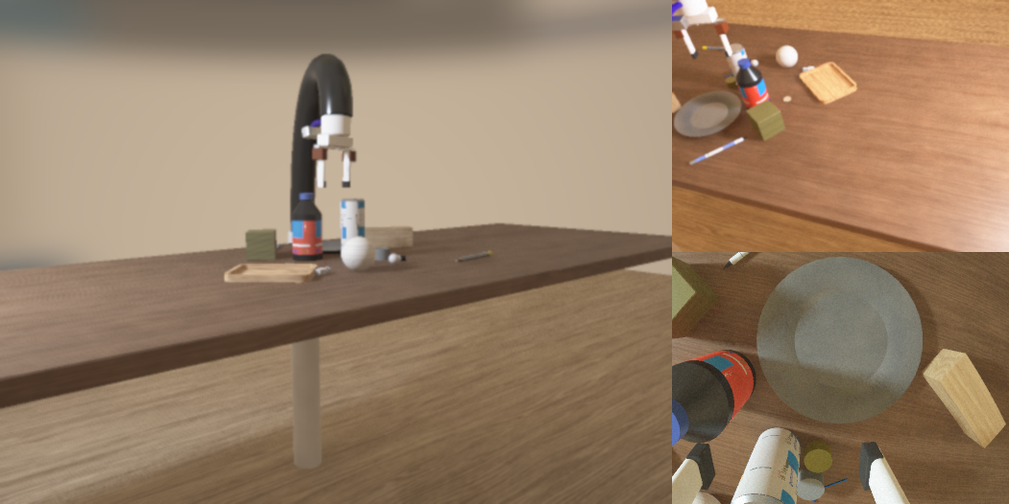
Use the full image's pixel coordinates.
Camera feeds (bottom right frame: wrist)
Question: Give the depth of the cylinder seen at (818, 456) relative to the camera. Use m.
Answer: The depth is 0.275 m.

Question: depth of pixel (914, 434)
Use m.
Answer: Looks like 0.309 m.

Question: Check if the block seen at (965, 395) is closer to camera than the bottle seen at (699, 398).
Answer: No.

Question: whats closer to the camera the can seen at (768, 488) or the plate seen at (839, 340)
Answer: The can is closest.

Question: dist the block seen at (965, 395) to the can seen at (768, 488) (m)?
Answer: Estimated: 0.218 m.

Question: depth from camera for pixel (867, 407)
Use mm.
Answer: Approximately 279 mm.

